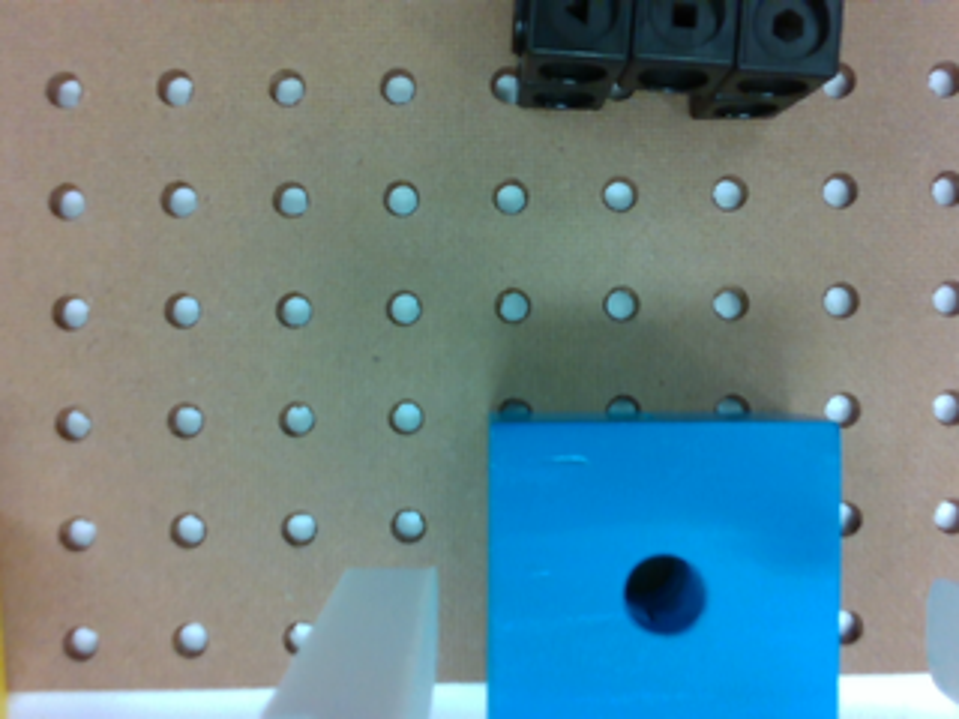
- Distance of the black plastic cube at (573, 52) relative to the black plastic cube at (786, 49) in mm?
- about 40 millimetres
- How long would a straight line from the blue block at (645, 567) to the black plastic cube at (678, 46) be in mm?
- about 111 millimetres
